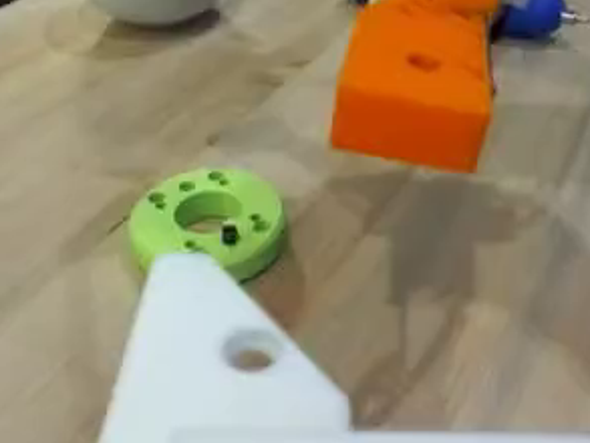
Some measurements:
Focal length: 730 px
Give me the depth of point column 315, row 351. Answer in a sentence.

Point column 315, row 351 appears at a camera distance of 36.7 cm.

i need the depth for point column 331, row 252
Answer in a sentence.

The image puts point column 331, row 252 at a depth of 42.3 cm.

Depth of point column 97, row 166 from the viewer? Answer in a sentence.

By my estimate, point column 97, row 166 is 49.8 cm from the camera.

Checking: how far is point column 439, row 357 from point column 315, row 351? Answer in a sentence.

Measured in 3D, the distance from point column 439, row 357 to point column 315, row 351 is 6.2 cm.

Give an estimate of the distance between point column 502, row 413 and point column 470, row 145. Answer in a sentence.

Measured in 3D, the distance from point column 502, row 413 to point column 470, row 145 is 19.6 cm.

